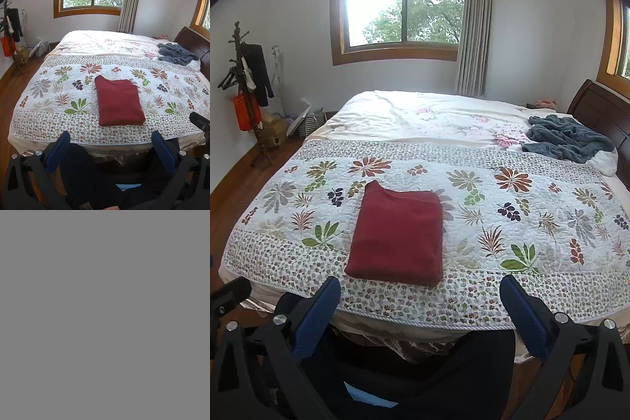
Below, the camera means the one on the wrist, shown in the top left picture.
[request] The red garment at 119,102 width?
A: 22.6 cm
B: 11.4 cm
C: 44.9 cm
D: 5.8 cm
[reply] A: 22.6 cm
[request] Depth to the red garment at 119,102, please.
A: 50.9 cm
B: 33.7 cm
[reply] A: 50.9 cm
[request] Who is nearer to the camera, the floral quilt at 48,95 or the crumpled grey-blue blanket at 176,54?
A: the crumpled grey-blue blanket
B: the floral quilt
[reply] B: the floral quilt
